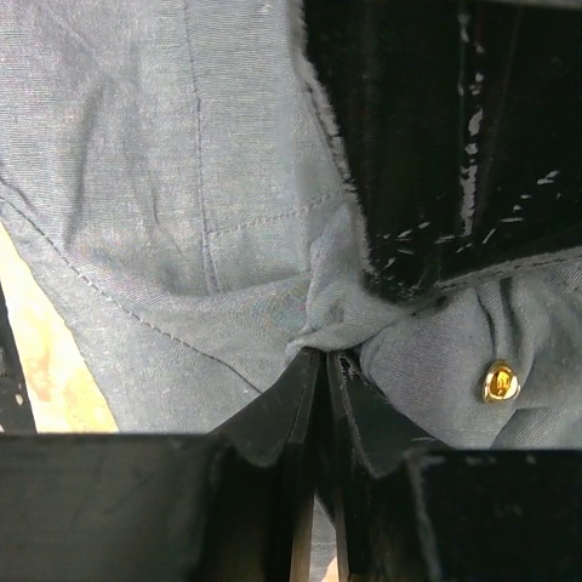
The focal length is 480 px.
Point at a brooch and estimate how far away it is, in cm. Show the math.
Location: (500, 382)
Endpoints: (501, 360), (501, 401)
Size in pixels = 401 − 360 = 41 px
True size ≈ 1.1 cm
Distance from the camera = focal length × true size / size in pixels = 480 × 1.1 / 41 = 12.9 cm
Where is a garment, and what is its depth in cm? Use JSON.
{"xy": [170, 182], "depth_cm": 13.4}
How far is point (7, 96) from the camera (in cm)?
12.7
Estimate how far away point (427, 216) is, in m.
0.09
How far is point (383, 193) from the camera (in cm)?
9.1
